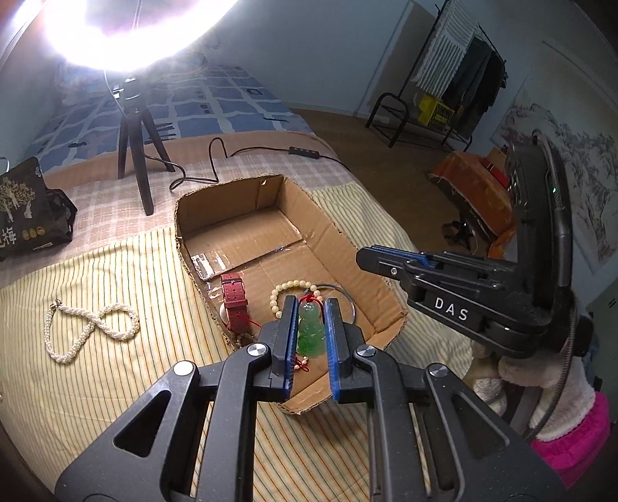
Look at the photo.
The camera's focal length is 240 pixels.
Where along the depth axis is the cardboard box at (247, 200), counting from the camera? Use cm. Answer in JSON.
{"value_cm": 32.7}
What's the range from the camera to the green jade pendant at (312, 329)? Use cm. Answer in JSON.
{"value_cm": 12.2}
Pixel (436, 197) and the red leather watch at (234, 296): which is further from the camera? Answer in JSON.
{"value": "pixel (436, 197)"}
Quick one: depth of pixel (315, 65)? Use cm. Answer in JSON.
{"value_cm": 140.9}
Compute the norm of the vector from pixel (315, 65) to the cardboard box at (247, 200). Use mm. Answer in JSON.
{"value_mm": 1668}
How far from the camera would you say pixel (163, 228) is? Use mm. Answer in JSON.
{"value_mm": 283}
